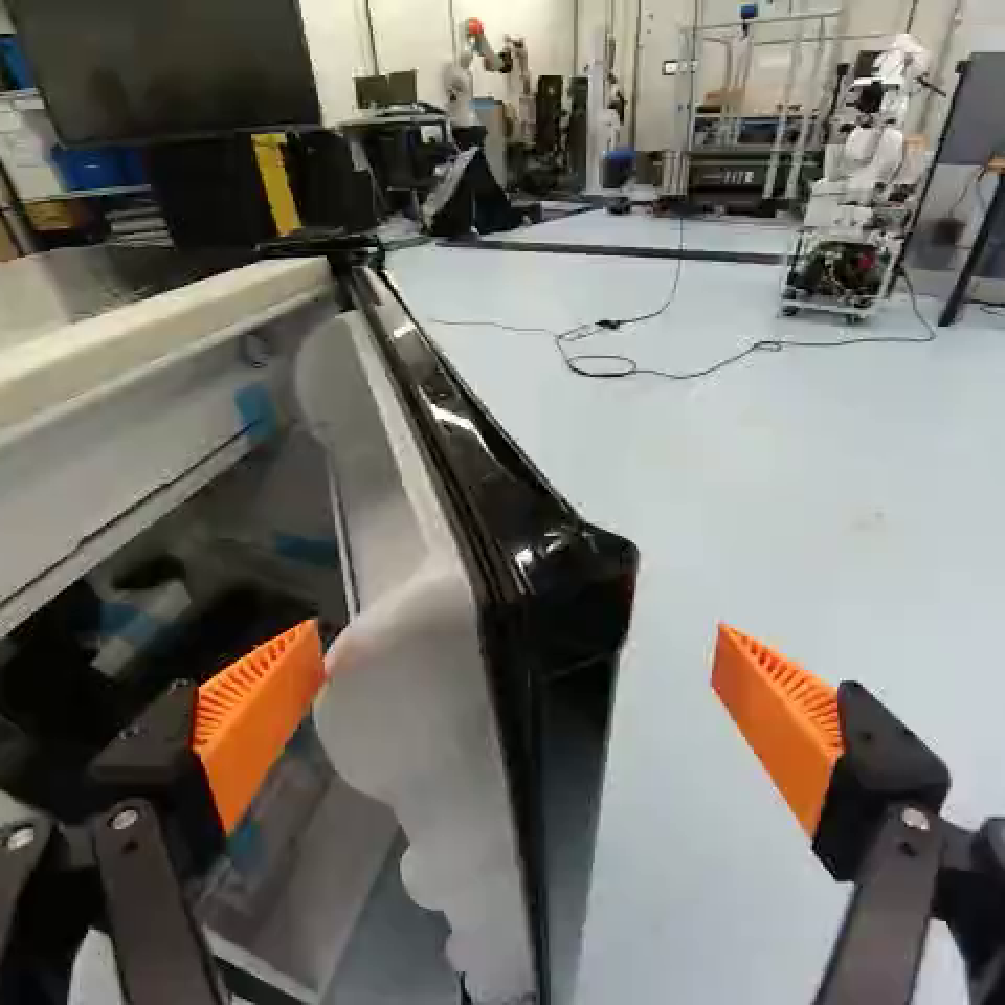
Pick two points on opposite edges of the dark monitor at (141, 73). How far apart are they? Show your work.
Actual size ≈ 159.8 cm
Opposite edges: (34, 73), (310, 73)
Size in the image = 310 - 34 = 276 px
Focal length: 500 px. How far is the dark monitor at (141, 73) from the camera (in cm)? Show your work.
Distance = focal length × actual size / size in the image = 500 × 159.8 / 276 = 289.5 cm
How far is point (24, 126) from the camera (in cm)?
324.0
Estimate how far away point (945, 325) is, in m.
2.578
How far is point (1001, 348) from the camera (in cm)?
232.7
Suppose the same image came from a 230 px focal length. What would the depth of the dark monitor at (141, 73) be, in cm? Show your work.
Distance = focal length × actual size / size in the image = 230 × 159.8 / 276 = 133.2 cm
